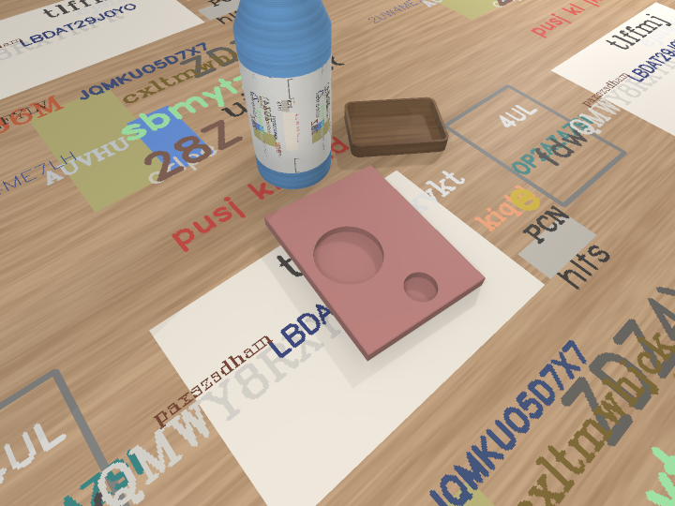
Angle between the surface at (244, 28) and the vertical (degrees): 25°
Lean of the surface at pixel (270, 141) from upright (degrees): 0°
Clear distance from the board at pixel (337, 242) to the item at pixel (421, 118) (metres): 0.016 m
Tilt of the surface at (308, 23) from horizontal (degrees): 65°
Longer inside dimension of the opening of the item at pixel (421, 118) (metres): 0.066 m
